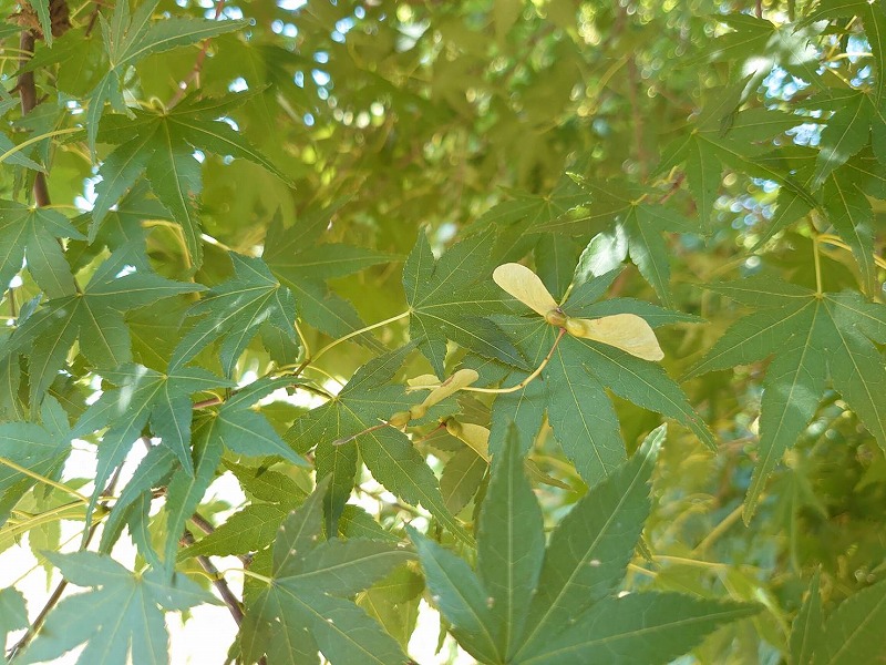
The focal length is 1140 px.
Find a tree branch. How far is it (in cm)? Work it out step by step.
Location: (217, 581)
Opposite edges: (185, 529), (241, 622)
Span in the image = sqrt((241 - 185)^2 + (622 - 529)^2) = 109 px
Physical span: about 2.3 cm
Distance = focal length * physical span / span in the image = 1140 * 2.3 / 109 = 24.1 cm
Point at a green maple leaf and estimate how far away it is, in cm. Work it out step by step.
Location: (588, 384)
Opposite edges: (491, 377), (675, 384)
Span in the image = sqrt((675 - 491)^2 + (384 - 377)^2) = 184 px
Physical span: about 3.8 cm
Distance = focal length * physical span / span in the image = 1140 * 3.8 / 184 = 23.5 cm
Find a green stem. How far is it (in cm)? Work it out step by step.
Location: (347, 338)
Opposite edges: (292, 372), (411, 309)
Span in the image = sqrt((411 - 292)^2 + (372 - 309)^2) = 135 px
Physical span: about 2.8 cm
Distance = focal length * physical span / span in the image = 1140 * 2.8 / 135 = 23.6 cm
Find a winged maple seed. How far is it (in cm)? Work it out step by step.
Location: (578, 327)
Opposite edges: (492, 274), (662, 354)
Span in the image = sqrt((662 - 492)^2 + (354 - 274)^2) = 188 px
Physical span: about 3.8 cm
Distance = focal length * physical span / span in the image = 1140 * 3.8 / 188 = 23.0 cm
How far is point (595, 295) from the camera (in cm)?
23.7
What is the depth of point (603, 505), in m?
0.191
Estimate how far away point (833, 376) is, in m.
0.252
